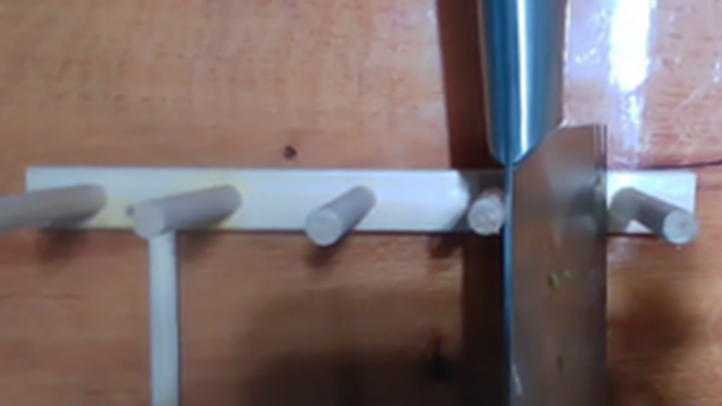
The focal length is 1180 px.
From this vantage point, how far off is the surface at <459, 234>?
Approx. 0.390 metres

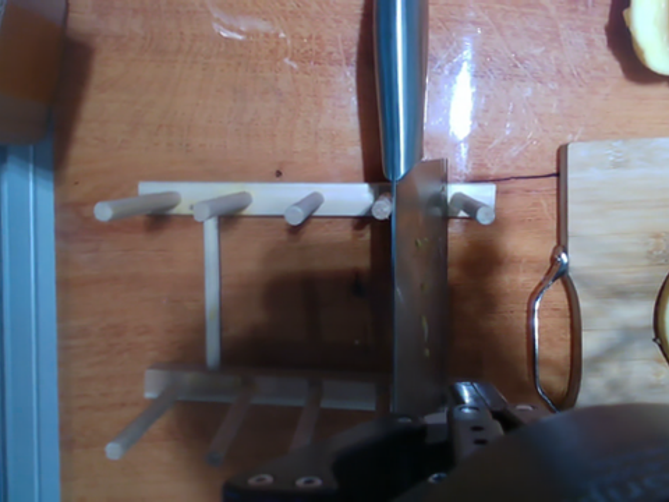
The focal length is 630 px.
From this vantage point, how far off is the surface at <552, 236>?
Approx. 0.381 metres

